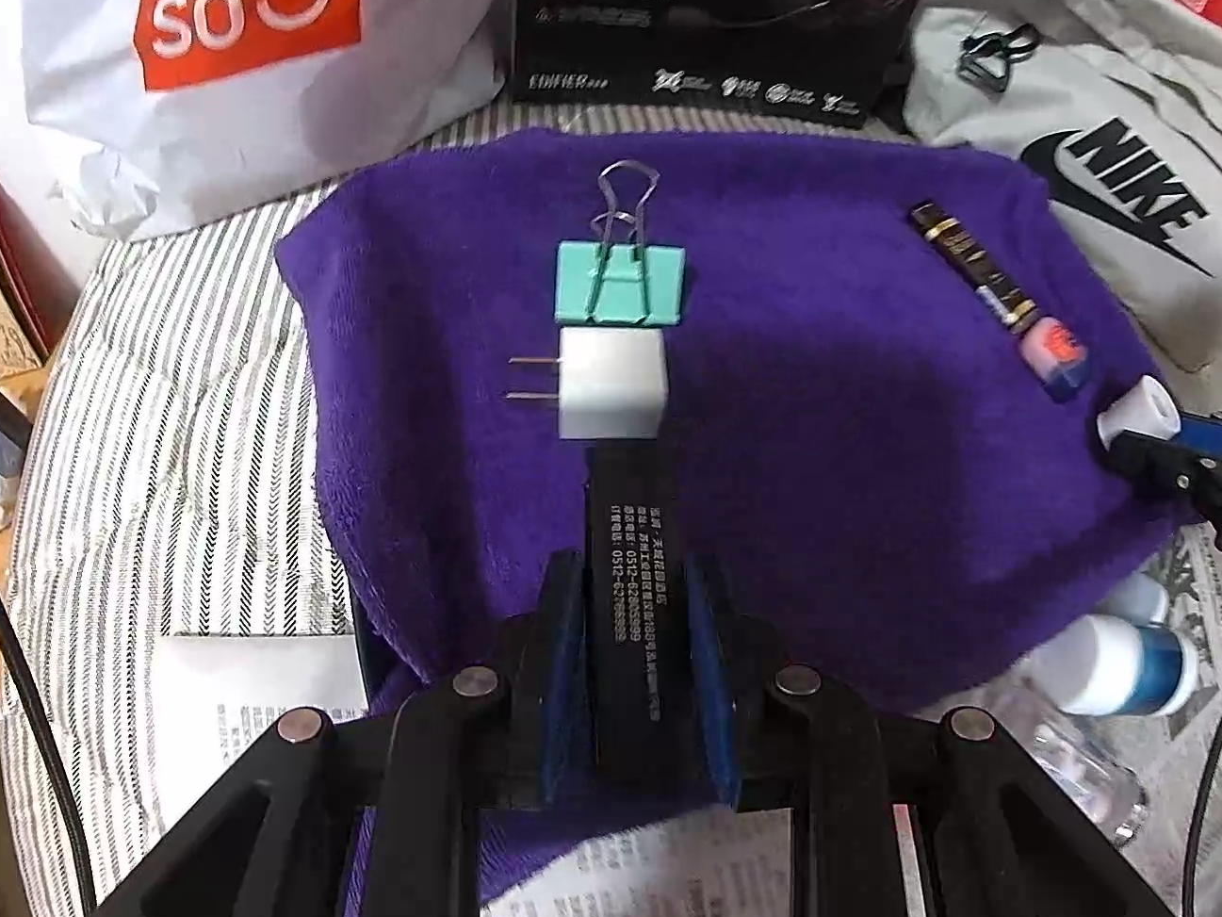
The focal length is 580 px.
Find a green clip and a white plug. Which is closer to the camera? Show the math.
Green clip: at (621, 283), depth ≈ 19.0 cm
White plug: at (611, 393), depth ≈ 15.6 cm
Depths: 15.6 < 19.0
Closer to the camera: white plug
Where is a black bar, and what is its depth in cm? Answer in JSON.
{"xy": [628, 571], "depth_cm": 11.8}
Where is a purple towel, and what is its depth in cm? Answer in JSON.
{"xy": [830, 449], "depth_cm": 18.4}
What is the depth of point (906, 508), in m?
0.177
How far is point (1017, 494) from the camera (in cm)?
18.6
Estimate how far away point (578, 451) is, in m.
0.172
